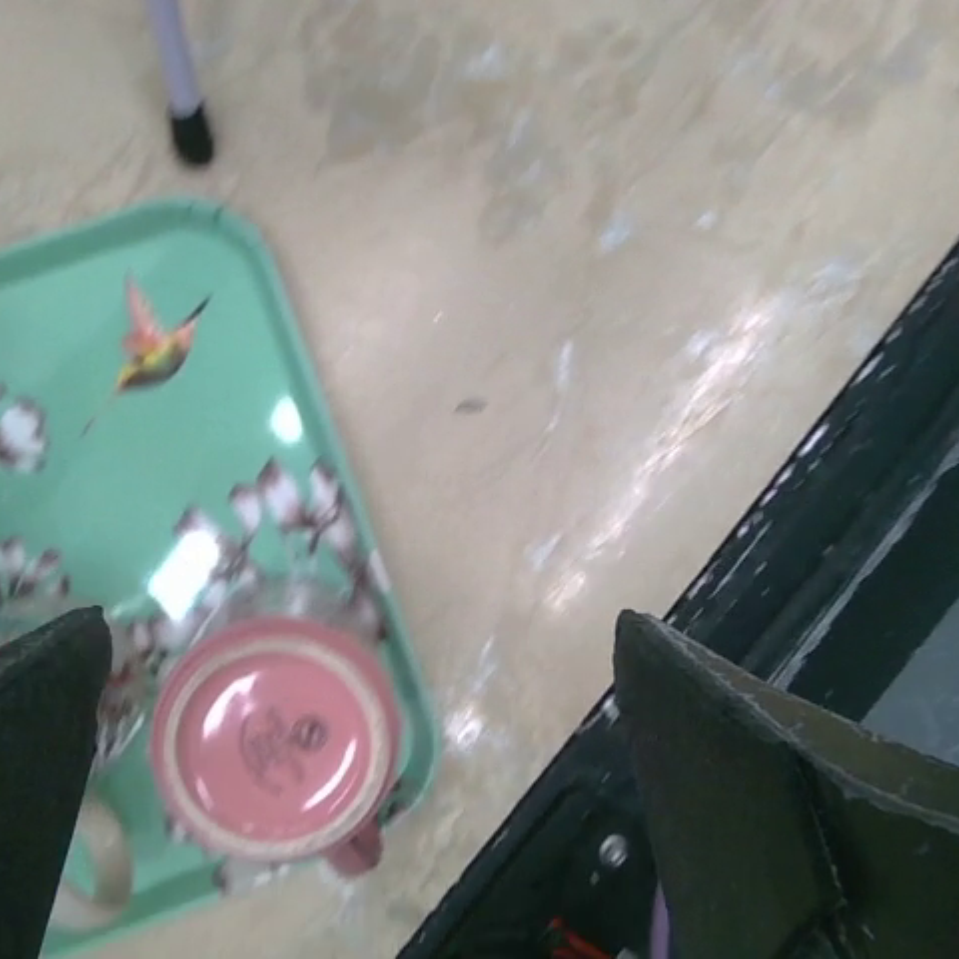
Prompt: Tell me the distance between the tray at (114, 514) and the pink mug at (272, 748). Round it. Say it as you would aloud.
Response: Six inches

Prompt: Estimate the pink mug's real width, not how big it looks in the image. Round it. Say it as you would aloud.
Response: Three inches

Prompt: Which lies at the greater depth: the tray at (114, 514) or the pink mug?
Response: The tray

